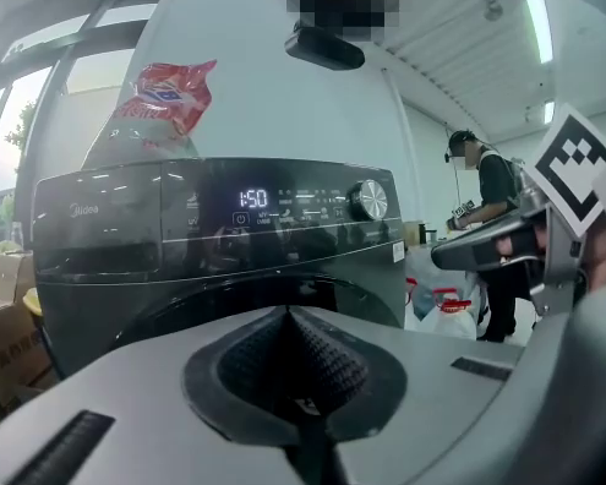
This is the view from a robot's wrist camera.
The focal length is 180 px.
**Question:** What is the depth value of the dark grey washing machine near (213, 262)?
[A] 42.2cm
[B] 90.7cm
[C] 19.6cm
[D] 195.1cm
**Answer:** [C] 19.6cm

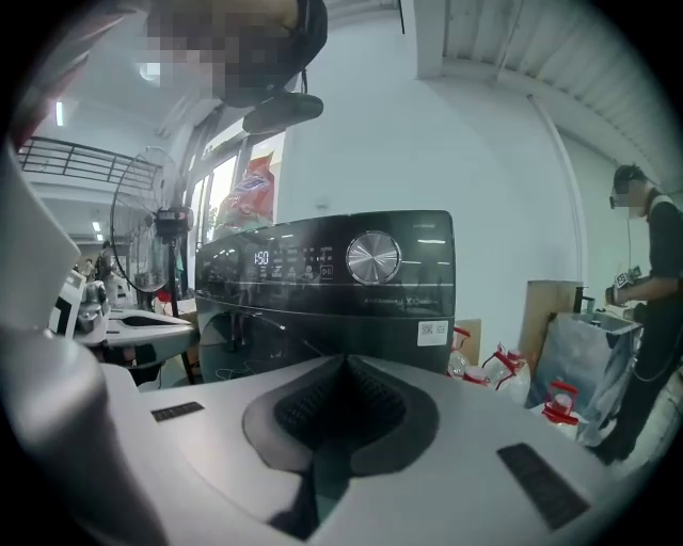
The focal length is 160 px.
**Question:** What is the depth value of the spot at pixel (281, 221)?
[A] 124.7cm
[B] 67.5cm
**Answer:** [A] 124.7cm

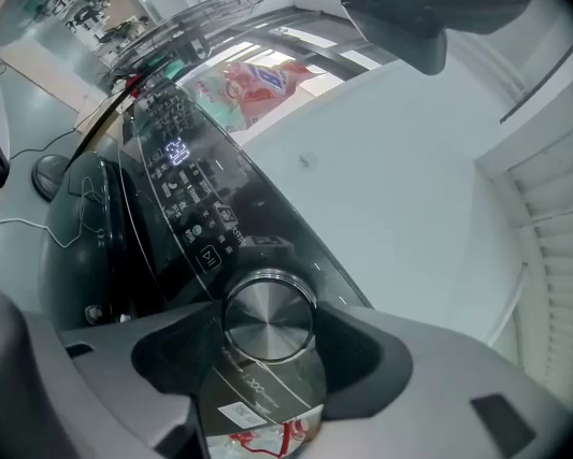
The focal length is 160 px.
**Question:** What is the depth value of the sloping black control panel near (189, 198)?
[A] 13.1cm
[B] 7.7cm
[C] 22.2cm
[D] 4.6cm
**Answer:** [A] 13.1cm

